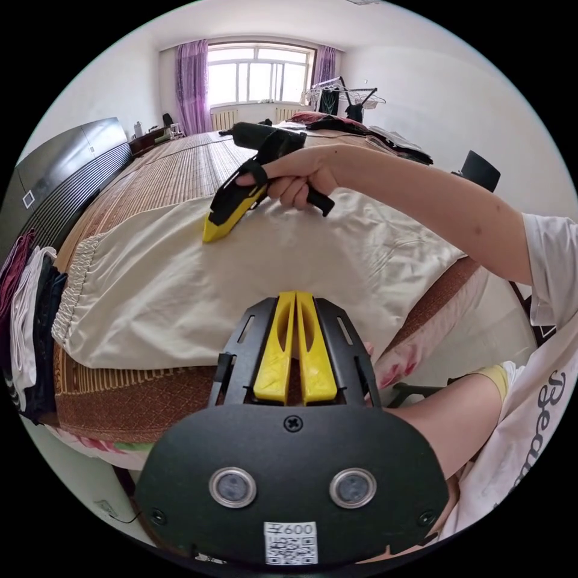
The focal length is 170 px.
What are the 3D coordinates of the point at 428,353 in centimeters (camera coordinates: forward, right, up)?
(41.4, 42.2, -18.0)

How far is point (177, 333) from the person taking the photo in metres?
0.286

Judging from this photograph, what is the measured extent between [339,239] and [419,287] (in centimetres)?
27.7

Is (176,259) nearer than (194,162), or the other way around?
(176,259)

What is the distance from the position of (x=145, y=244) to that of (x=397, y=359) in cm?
76.5

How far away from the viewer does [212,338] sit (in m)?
0.296

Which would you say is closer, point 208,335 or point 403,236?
point 208,335

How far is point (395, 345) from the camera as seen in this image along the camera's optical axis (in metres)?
0.359

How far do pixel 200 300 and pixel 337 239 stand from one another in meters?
0.384

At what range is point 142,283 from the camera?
317mm

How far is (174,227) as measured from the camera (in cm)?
41.8

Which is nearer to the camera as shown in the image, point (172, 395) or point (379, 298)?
point (172, 395)

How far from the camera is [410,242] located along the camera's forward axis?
1.687 feet

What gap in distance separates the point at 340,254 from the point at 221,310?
318 mm

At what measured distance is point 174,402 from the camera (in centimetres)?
24.1

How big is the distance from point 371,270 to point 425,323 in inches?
8.61

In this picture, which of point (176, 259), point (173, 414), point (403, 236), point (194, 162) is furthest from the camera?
point (194, 162)

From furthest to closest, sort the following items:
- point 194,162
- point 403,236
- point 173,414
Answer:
point 194,162
point 403,236
point 173,414

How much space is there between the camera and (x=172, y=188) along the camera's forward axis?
2.257 ft

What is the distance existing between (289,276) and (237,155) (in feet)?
3.929

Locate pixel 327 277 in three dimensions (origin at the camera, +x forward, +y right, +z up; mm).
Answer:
(390, 79, 41)

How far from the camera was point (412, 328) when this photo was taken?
37.6cm

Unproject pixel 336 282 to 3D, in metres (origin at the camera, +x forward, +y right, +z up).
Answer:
(0.387, 0.099, 0.031)
